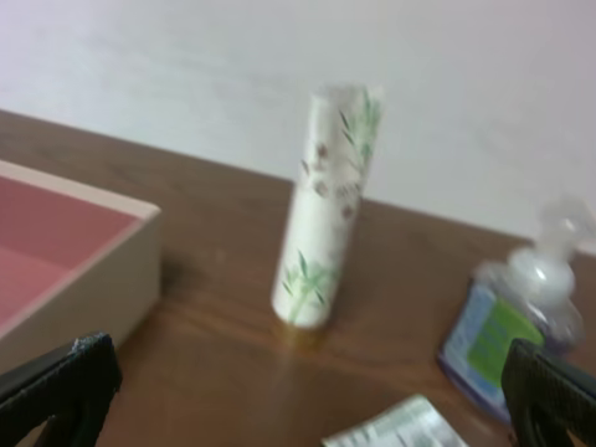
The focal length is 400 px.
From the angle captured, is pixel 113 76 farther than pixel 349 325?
Yes

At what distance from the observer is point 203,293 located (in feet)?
1.236

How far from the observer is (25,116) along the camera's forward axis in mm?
669

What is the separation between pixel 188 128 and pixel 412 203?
364mm

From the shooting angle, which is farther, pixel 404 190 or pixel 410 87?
pixel 404 190

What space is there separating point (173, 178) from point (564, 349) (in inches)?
19.40

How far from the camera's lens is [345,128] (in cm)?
26.1

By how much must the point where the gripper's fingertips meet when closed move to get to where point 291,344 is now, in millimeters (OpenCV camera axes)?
(-7, 68, 245)

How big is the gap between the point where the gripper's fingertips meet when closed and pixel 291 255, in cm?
20.0

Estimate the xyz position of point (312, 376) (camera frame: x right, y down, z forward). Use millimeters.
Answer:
(11, 120, 315)

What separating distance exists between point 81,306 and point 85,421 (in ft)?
0.597

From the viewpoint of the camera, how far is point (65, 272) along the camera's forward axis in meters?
0.365

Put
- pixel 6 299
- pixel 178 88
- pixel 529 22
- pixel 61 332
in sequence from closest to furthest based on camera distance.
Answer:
pixel 61 332 → pixel 6 299 → pixel 529 22 → pixel 178 88

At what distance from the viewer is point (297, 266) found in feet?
0.966

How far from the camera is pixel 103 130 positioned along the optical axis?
2.162 feet

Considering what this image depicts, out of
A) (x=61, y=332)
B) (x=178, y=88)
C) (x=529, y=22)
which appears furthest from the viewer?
(x=178, y=88)

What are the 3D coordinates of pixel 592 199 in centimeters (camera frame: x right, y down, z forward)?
(41.2, -3.4, 55.0)

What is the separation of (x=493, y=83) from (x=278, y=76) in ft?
0.930

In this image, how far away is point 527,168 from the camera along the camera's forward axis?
549 mm

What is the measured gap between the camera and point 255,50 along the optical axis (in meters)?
0.551

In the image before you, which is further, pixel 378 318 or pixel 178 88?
pixel 178 88

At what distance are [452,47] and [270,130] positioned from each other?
270 millimetres

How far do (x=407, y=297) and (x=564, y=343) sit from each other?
17.8 cm

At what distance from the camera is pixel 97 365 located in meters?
0.089

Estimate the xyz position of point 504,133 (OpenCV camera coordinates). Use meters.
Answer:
(0.279, -0.121, 0.534)

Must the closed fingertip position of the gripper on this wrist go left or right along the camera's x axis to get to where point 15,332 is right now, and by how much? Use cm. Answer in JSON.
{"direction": "left", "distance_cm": 13.9}

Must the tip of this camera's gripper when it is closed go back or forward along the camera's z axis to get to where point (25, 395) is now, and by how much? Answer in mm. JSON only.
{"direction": "back", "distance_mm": 27}
